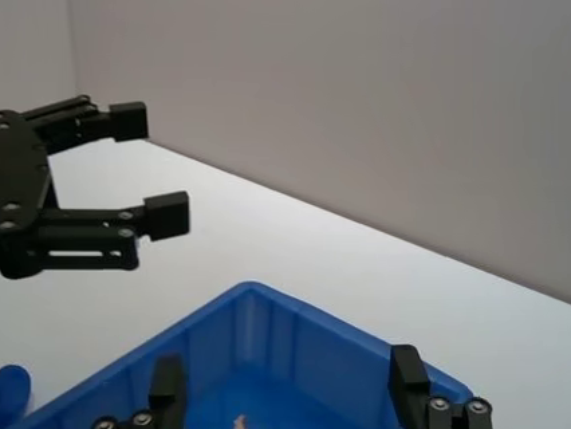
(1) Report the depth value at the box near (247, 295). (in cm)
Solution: Roughly 38 cm from the viewpoint.
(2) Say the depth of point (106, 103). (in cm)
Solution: Roughly 86 cm from the viewpoint.
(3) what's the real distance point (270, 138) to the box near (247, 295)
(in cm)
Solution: It's about 33 cm.
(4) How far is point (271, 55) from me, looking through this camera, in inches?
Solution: About 25 in from the camera.
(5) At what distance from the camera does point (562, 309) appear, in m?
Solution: It's 0.49 m away.
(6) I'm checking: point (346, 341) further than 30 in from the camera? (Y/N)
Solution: N
